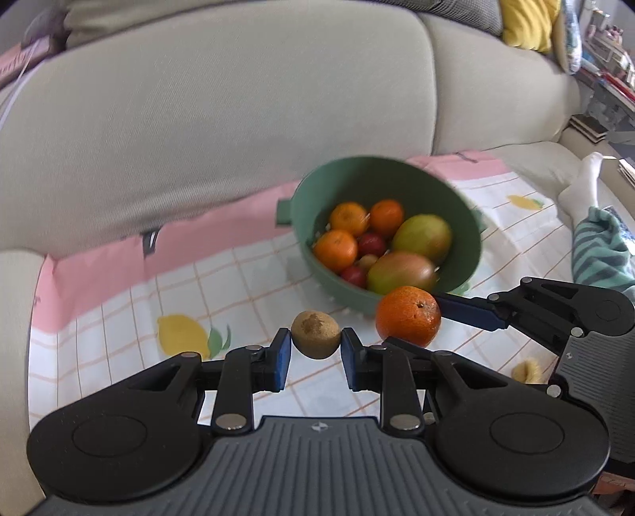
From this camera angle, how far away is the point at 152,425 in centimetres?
5.3

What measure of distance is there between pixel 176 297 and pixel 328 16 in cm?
45.6

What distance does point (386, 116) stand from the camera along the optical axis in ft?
1.506

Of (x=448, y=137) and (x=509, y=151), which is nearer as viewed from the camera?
(x=448, y=137)

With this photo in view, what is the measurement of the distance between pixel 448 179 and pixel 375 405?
37.1 cm

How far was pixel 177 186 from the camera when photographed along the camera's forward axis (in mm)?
375

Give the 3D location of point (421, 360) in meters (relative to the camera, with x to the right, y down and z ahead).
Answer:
(0.037, 0.034, 0.098)

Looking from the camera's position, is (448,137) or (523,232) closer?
(523,232)

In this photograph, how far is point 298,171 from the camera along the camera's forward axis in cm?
44.7

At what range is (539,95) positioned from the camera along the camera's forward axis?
23.78 inches

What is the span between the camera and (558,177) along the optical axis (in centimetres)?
53.8

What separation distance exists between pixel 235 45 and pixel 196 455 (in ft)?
1.428

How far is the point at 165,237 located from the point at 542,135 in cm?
106.8

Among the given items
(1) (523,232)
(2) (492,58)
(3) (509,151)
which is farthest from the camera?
(3) (509,151)

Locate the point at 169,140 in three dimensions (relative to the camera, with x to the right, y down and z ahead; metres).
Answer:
(-0.202, -0.167, 0.334)

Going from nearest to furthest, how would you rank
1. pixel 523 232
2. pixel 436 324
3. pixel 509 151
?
pixel 436 324
pixel 523 232
pixel 509 151

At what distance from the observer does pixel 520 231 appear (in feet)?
1.305

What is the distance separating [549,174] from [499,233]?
0.386m

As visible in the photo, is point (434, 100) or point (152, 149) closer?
point (152, 149)

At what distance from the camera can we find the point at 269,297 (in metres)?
0.311

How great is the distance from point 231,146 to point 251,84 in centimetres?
9.4

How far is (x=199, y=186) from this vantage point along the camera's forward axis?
39.0 centimetres

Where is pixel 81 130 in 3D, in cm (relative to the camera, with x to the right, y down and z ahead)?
(-31.6, -17.8, 26.6)
